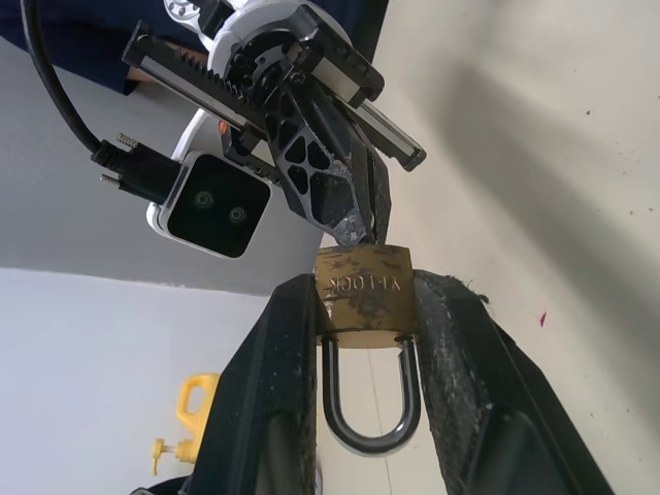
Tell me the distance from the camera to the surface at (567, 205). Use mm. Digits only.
188
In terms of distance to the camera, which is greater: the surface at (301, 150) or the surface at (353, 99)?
surface at (353, 99)
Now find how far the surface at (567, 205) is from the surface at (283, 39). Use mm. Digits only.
145
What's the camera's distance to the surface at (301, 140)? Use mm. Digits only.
131
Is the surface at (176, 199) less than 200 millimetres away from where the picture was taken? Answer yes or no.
Yes.
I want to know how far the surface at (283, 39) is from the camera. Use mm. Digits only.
149
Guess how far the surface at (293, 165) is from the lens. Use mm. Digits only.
135
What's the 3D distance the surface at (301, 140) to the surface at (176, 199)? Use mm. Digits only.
65
